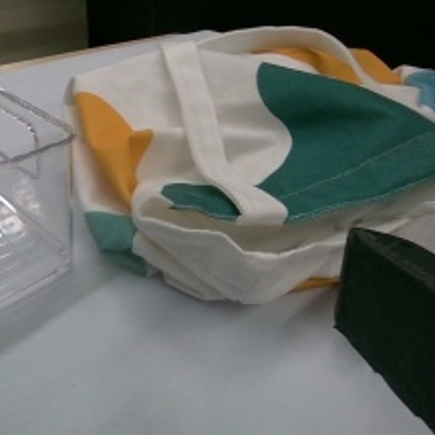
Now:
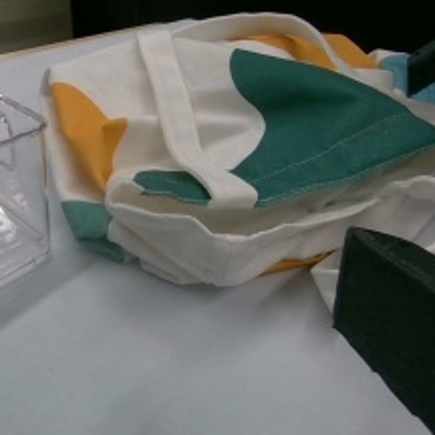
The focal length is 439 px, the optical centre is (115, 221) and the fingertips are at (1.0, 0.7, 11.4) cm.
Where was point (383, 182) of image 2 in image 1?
[414, 201]
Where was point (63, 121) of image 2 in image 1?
[87, 131]
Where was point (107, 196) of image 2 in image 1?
[135, 209]
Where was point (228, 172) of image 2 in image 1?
[255, 187]
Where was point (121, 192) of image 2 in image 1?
[150, 206]
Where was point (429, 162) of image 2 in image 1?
out of view
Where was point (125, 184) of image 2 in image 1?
[154, 197]
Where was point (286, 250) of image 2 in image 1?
[315, 268]
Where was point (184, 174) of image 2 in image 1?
[211, 188]
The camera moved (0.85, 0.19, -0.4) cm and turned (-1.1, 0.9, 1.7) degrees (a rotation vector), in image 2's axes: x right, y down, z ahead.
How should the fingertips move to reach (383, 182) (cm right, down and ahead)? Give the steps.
Same point in image 1: (414, 201)
Lens distortion: small
Without the rotation = (414, 201) rotated by (1.1, -0.9, -1.7) degrees = (404, 184)
Parallax in x = 404 - 383 = 21 px
Pixels from centre = 404 - 115 = 289 px
Depth = (focal length * move right - pixels from centre * move ahead) / parallax = (439 * 0.85 - 289 * (-0.4)) / 21 = (373.15 - (-115.6)) / 21 = 488.75 / 21 = 23.3 cm
Right of the camera ≈ 14.4 cm
Down from the camera ≈ -2.1 cm
From the fingertips = (right, down, depth) - fingertips = (14.4, -2.1, 23.3) - (1.0, 0.7, 11.4) = (13.4, -2.8, 11.9) cm
Would closing now pinch that exact spot? no
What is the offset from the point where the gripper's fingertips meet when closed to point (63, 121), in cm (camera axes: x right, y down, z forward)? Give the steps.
Same point in image 1: (87, 131)
Lens distortion: small
Without the rotation = (87, 131) rotated by (1.1, -0.9, -1.7) degrees = (77, 123)
Parallax in x = 77 - 63 = 14 px
Pixels from centre = 77 - 115 = -38 px
Depth = (focal length * move right - pixels from centre * move ahead) / parallax = (439 * 0.85 - (-38) * (-0.4)) / 14 = (373.15 - 15.2) / 14 = 357.95 / 14 = 25.6 cm
Right of the camera = (x - centre x) * depth / focal length = (63 - 115) * 25.6 / 439 = -3.0 cm
Down from the camera = (y - centre y) * depth / focal length = (121 - 221) * 25.6 / 439 = -5.8 cm
From the fingertips = (right, down, depth) - fingertips = (-3.0, -5.8, 25.6) - (1.0, 0.7, 11.4) = (-4.0, -6.5, 14.2) cm
Would closing now pinch that exact spot? no
